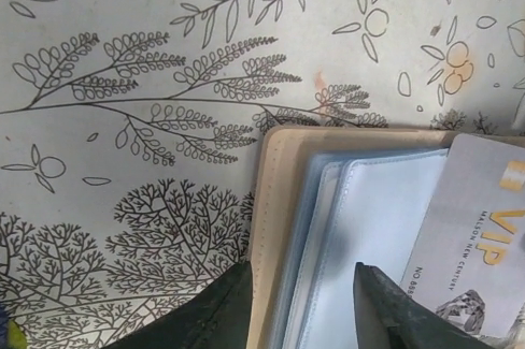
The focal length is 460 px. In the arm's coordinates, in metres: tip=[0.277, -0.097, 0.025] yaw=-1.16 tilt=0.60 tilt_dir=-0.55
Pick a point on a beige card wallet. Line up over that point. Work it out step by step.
Beige card wallet: pixel (338, 214)
Where the gripper would land: (293, 262)
Offset right in the picture ≈ 0.014 m
Offset up in the picture ≈ 0.017 m
Picture right, in the arm's axes = (cos(yaw), sin(yaw)) = (cos(-1.16), sin(-1.16)) = (0.399, -0.917)
Picture up, in the arm's axes = (-sin(yaw), cos(yaw)) = (0.917, 0.399)
Move = offset right * picture right + offset up * picture up = 0.014 * (0.399, -0.917) + 0.017 * (0.917, 0.399) = (0.021, -0.006) m
New position = tip + move = (0.277, -0.097) + (0.021, -0.006) = (0.298, -0.103) m
Distance to move = sqrt(0.021^2 + (-0.006)^2) = 0.022 m
Lined up before moving (within 0.02 m)? 0.022 >= 0.02, so no
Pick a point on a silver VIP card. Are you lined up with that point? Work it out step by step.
Silver VIP card: pixel (490, 229)
Where the gripper would land: (293, 262)
Offset right in the picture ≈ 0.080 m
Offset up in the picture ≈ -0.006 m (measured parallel to the ground, though from here the point appears above the landing spot)
Picture right, in the arm's axes = (cos(yaw), sin(yaw)) = (cos(-1.16), sin(-1.16)) = (0.399, -0.917)
Picture up, in the arm's axes = (-sin(yaw), cos(yaw)) = (0.917, 0.399)
Move = offset right * picture right + offset up * picture up = 0.080 * (0.399, -0.917) + (-0.006) * (0.917, 0.399) = (0.026, -0.076) m
New position = tip + move = (0.277, -0.097) + (0.026, -0.076) = (0.303, -0.173) m
Distance to move = sqrt(0.026^2 + (-0.076)^2) = 0.080 m
Lined up (within 0.02 m)? 0.080 >= 0.02, so no
